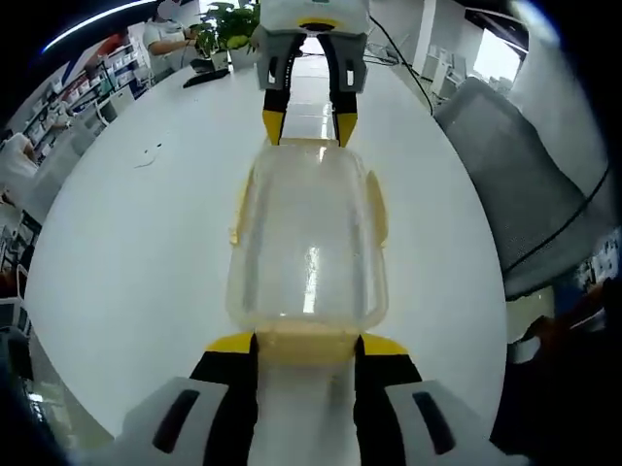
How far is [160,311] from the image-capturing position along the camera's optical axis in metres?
0.16

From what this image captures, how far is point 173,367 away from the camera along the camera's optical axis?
0.457 feet

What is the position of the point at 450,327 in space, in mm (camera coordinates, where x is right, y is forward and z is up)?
(148, 160, -90)

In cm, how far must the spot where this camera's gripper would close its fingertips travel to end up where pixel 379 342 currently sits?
5.1

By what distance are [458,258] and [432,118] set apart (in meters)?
0.37

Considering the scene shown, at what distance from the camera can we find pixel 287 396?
136 millimetres

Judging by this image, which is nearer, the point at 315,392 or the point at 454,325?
the point at 315,392

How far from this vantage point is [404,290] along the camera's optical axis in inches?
7.07

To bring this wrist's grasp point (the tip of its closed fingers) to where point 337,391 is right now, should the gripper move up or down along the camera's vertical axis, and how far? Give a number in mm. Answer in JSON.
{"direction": "down", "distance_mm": 78}

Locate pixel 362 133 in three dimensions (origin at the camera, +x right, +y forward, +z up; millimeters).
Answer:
(91, 294, 175)

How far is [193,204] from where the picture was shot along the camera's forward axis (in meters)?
0.22

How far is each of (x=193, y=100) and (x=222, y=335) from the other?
56.6 centimetres

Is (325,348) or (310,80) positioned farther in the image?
(310,80)

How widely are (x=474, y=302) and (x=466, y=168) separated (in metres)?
0.29

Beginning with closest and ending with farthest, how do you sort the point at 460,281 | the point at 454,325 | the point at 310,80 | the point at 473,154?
the point at 454,325
the point at 460,281
the point at 473,154
the point at 310,80

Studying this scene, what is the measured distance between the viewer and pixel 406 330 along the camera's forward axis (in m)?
0.16

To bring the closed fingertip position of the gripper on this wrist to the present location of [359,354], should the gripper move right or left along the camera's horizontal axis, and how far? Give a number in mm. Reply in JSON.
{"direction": "right", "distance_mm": 28}

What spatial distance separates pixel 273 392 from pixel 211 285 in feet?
0.38

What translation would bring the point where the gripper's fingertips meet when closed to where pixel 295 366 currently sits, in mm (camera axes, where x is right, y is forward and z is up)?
(-7, 25, -55)

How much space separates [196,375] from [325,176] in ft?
0.61

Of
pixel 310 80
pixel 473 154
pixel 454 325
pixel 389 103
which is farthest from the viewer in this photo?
pixel 310 80

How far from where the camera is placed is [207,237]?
20.3 centimetres

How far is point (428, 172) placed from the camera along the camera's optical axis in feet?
0.85

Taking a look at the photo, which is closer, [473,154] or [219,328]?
[219,328]

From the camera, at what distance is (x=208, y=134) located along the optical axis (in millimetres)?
296

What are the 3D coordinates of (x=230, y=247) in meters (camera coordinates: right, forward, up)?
(-0.077, 0.198, -0.006)

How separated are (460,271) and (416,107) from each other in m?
0.43
